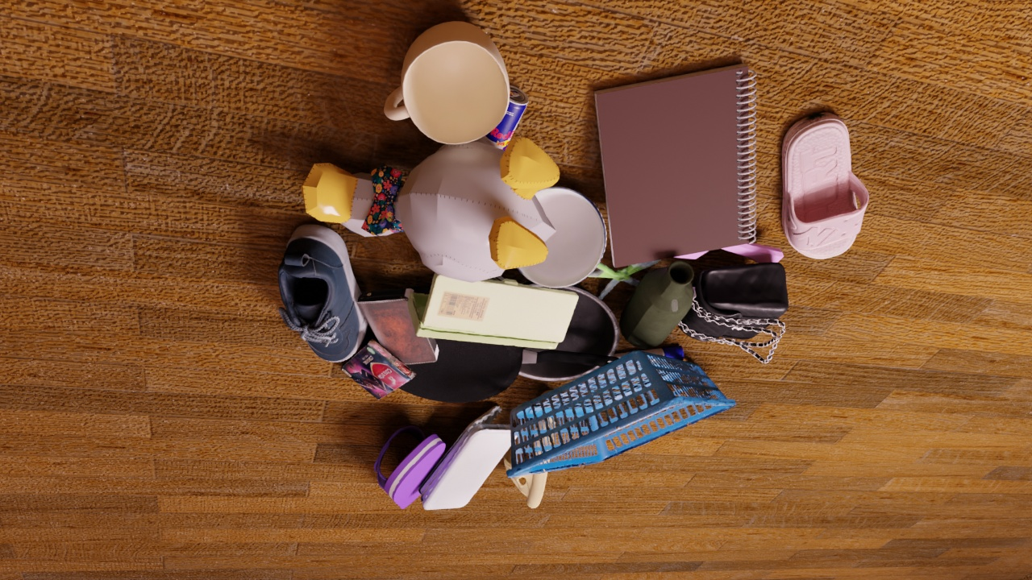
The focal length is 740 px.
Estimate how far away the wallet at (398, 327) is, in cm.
94.6
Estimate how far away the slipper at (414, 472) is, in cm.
121.6
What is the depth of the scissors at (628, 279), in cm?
96.1
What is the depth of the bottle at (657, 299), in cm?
95.6
